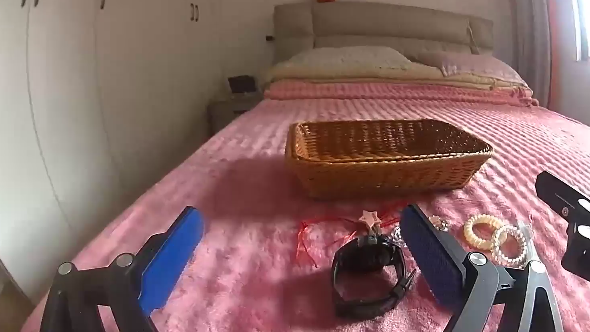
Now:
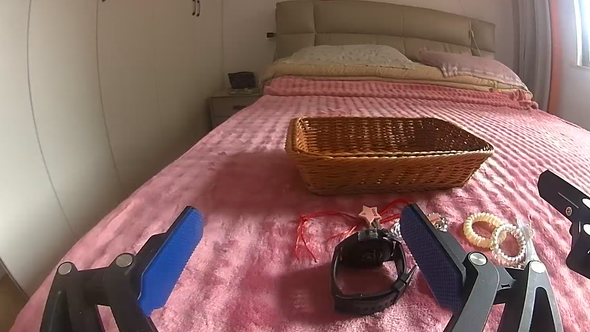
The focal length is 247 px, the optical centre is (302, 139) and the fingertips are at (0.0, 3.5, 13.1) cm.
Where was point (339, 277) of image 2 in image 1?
[339, 282]
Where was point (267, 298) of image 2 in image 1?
[268, 304]
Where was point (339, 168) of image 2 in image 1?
[338, 173]
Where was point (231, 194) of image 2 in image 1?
[232, 201]
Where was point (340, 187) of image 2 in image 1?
[340, 192]
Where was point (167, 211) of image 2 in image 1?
[169, 218]
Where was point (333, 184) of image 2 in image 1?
[333, 189]
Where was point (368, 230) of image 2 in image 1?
[367, 236]
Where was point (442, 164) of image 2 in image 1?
[442, 167]
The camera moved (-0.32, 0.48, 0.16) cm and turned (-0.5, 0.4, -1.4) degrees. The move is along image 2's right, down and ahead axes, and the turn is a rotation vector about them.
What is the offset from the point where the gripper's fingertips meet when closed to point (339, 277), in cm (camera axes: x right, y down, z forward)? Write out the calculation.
Same point in image 1: (339, 282)
Lens distortion: too large to triangulate
Estimated depth ~ 17.8 cm
Right of the camera ~ 3.0 cm
Down from the camera ~ 11.3 cm
From the fingertips = (right, down, depth) - fingertips = (3.0, 11.3, 17.8) - (0.0, 3.5, 13.1) = (3.0, 7.8, 4.7) cm
Would closing now pinch that exact spot? no
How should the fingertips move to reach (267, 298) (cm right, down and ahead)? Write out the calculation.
Same point in image 1: (268, 304)
Lens distortion: too large to triangulate
Estimated depth ~ 15.7 cm
Right of the camera ~ -2.7 cm
Down from the camera ~ 12.1 cm
From the fingertips = (right, down, depth) - fingertips = (-2.7, 12.1, 15.7) - (0.0, 3.5, 13.1) = (-2.7, 8.6, 2.6) cm
Would closing now pinch that exact spot? no
